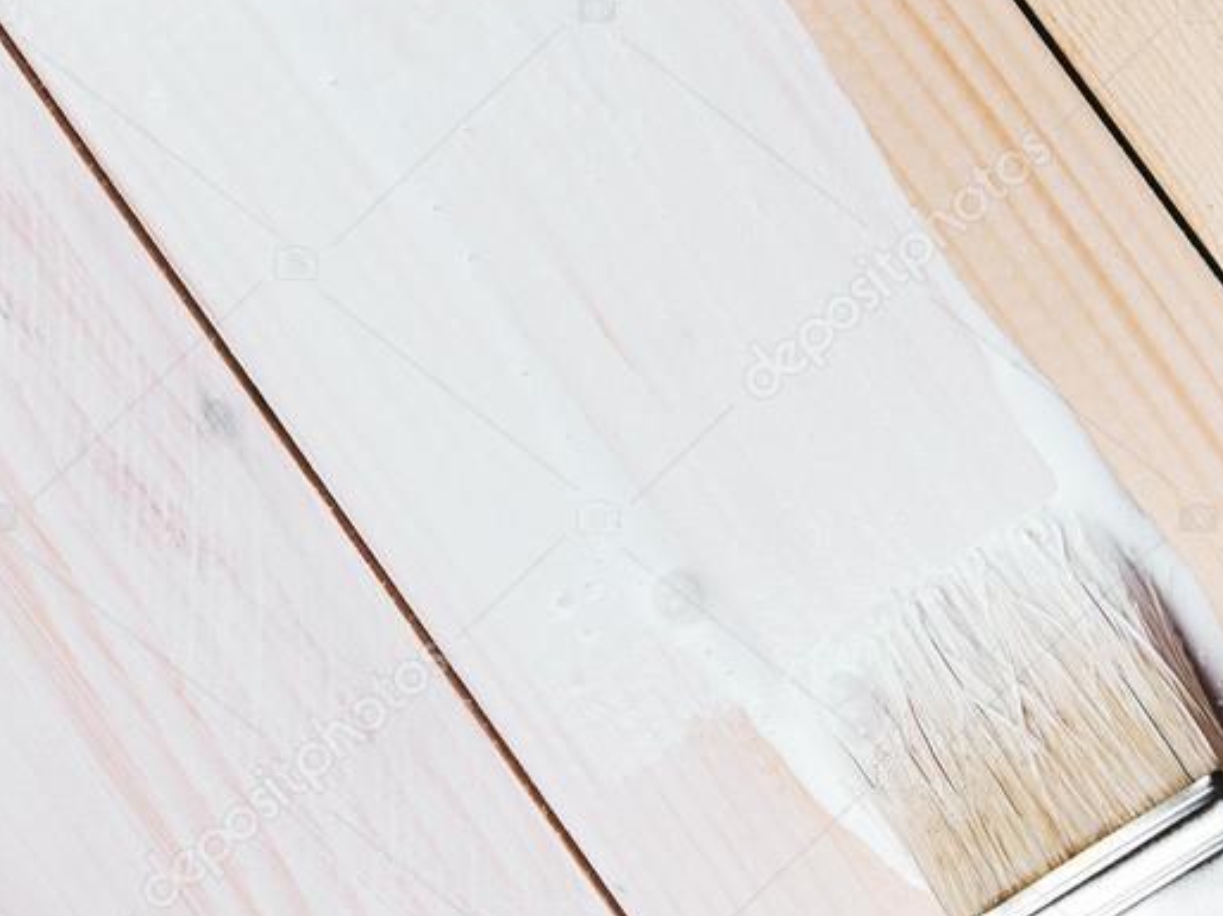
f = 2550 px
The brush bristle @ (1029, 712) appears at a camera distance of 37.1 cm.
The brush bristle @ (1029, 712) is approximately 4.7 cm in width.
